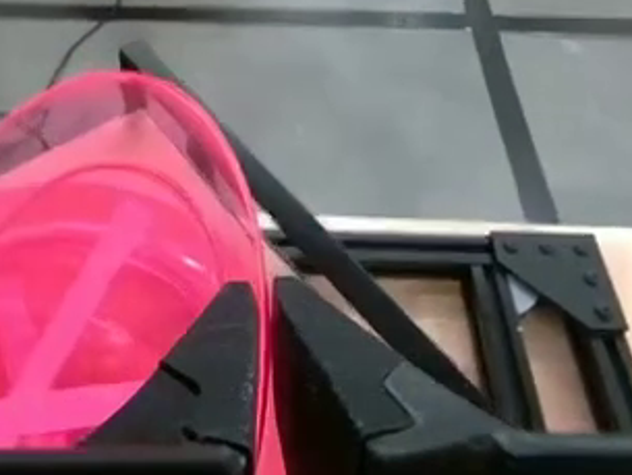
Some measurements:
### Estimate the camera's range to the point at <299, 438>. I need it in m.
about 0.08 meters

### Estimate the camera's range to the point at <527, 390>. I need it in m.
about 0.38 meters

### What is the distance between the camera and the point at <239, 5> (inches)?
about 74 inches

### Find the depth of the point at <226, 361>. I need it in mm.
about 76 millimeters

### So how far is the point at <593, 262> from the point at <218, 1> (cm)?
about 166 centimeters

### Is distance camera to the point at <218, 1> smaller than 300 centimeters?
yes

